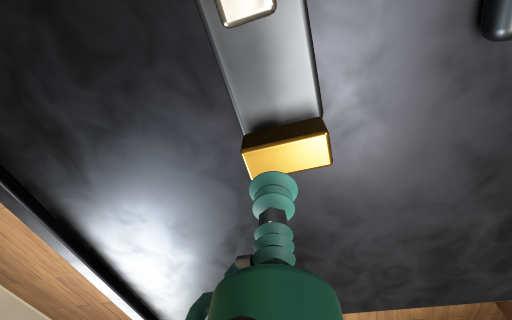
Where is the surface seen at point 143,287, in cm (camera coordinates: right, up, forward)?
(-19.6, -22.2, 42.0)

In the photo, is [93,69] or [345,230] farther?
[345,230]

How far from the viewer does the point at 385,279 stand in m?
0.369

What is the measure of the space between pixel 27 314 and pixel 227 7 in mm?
3466

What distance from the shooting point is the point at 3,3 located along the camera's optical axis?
19.6 centimetres

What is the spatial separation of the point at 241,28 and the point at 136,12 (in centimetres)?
8.8

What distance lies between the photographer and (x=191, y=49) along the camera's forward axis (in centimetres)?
20.7

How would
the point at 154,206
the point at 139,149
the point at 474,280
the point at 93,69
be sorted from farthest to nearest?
the point at 474,280
the point at 154,206
the point at 139,149
the point at 93,69

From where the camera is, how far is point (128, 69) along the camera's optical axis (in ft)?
0.718

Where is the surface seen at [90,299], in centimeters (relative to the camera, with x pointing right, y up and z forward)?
(-150.5, -126.9, 219.2)

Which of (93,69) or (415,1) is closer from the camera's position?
(415,1)

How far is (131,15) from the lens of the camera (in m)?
0.195

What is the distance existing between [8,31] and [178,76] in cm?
14.6

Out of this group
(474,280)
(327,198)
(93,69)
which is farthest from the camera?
(474,280)

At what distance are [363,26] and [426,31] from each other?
0.163 ft

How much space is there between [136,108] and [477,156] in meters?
0.349

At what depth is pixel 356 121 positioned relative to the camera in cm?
23.4

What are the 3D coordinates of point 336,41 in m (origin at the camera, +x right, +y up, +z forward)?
(0.066, 0.097, 0.197)

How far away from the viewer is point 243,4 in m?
0.141

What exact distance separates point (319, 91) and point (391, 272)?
1.015ft

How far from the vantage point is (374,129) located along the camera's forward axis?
9.34 inches

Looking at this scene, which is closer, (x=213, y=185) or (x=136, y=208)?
(x=213, y=185)

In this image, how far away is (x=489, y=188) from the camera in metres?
0.268
